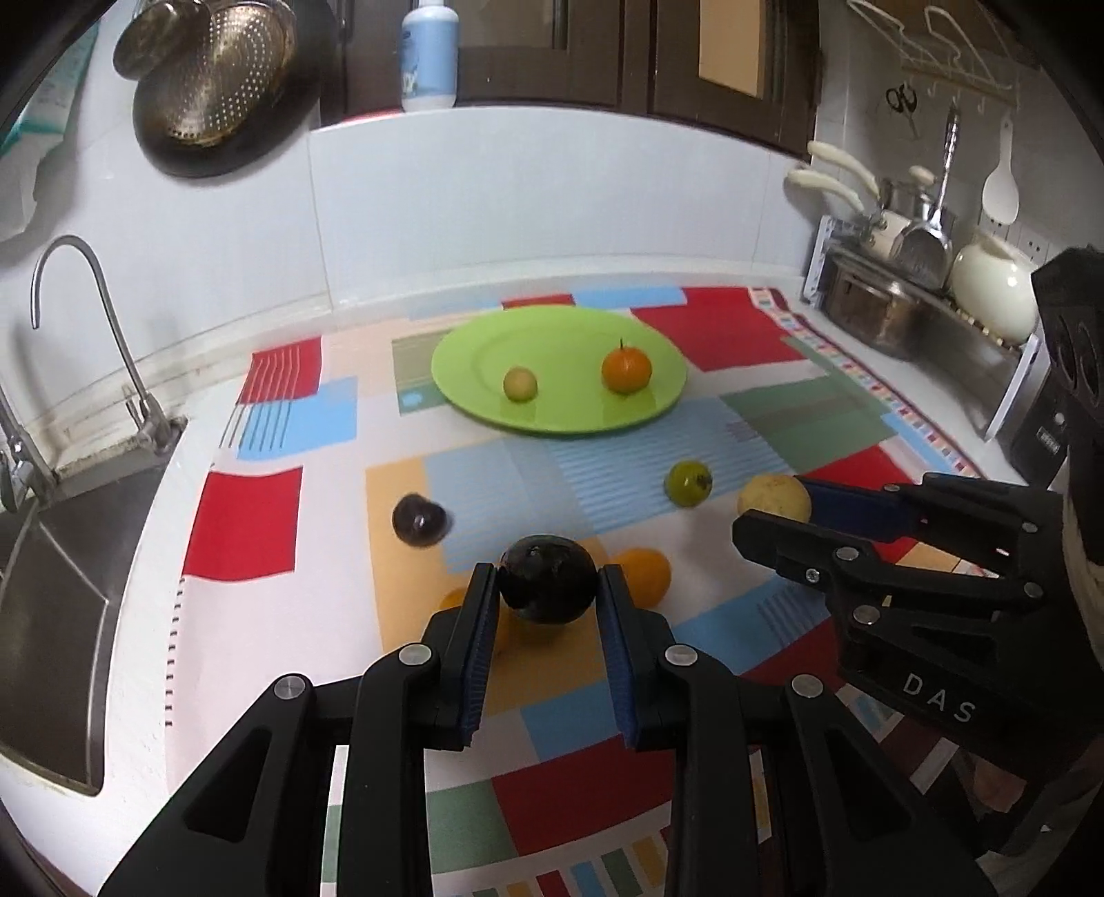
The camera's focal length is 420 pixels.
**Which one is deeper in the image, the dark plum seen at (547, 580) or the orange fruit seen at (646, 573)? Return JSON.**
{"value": "orange fruit"}

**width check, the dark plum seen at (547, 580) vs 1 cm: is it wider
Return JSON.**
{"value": true}

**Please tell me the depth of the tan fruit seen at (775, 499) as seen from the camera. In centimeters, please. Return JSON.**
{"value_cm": 13.7}

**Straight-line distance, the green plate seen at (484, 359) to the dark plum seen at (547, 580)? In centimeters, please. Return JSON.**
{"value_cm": 29.8}

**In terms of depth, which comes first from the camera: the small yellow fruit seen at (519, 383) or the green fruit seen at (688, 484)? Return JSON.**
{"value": "green fruit"}

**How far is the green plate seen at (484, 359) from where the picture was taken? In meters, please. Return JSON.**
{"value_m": 0.369}

